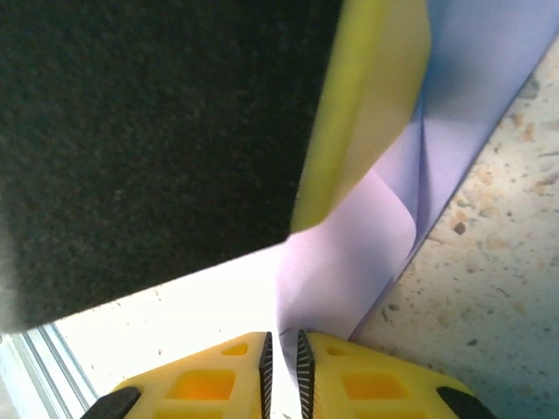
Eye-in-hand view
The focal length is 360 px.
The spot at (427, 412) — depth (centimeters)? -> 5.5 centimeters
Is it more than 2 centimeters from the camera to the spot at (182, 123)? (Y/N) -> Y
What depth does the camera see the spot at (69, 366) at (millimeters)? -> 210 millimeters
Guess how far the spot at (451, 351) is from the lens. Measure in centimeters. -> 7.1 centimeters
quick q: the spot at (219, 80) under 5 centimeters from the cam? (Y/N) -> Y
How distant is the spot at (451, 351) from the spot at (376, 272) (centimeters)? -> 2.1 centimeters
